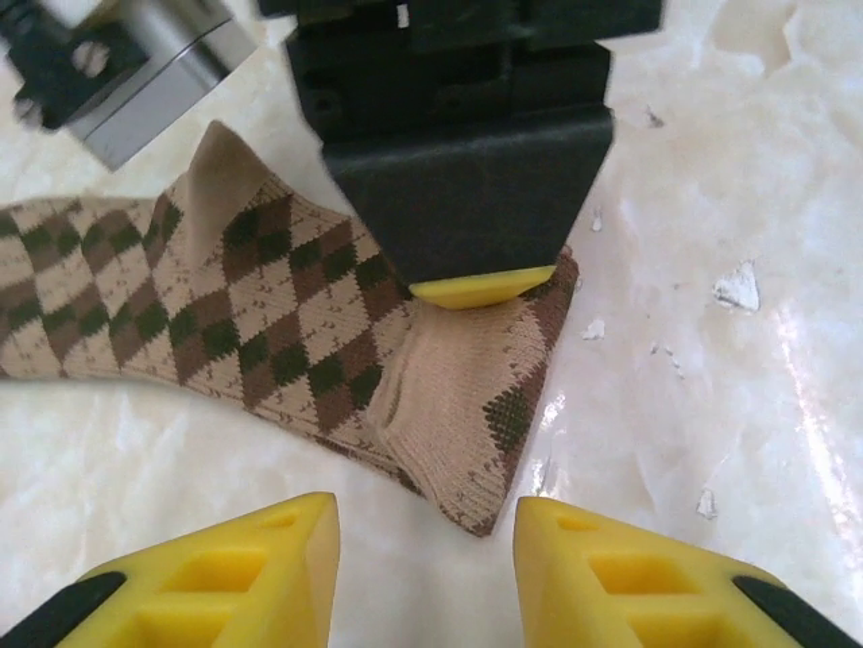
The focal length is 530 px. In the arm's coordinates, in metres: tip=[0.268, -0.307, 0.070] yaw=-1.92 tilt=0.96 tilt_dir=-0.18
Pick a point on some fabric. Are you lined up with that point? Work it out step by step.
Fabric: at (225, 289)
Going straight down, the gripper lands at: (475, 550)
Error right in the picture: about -0.083 m
Error up in the picture: about 0.085 m
Picture right, in the arm's axes = (cos(yaw), sin(yaw)) = (cos(-1.92), sin(-1.92)) = (-0.342, -0.940)
Picture up, in the arm's axes = (-sin(yaw), cos(yaw)) = (0.940, -0.342)
Move = error right * picture right + error up * picture up = -0.083 * (-0.342, -0.940) + 0.085 * (0.940, -0.342) = (0.108, 0.049) m
Goal = tip + move = (0.268, -0.307) + (0.108, 0.049) = (0.376, -0.258) m
Length of the move = sqrt(0.108^2 + 0.049^2) = 0.119 m
Lined up (within 0.02 m)? 0.119 >= 0.02, so no
